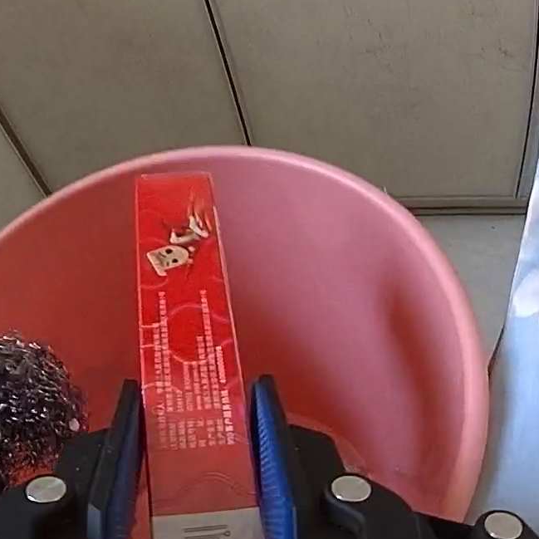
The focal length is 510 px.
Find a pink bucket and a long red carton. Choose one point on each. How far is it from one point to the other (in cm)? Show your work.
Pink bucket: pixel (444, 279), depth ≈ 15.0 cm
Long red carton: pixel (187, 296), depth ≈ 13.6 cm
Difference in the image plane ≈ 8.2 cm
Depth difference = 15.0 - 13.6 = 1.4 cm
Total distance = sqrt(difference in the image plane^2 + depth difference^2) = sqrt(8.2^2 + 1.4^2) = 8.3 cm
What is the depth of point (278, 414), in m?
0.106
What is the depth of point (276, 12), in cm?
54.6
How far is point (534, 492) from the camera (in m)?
0.105
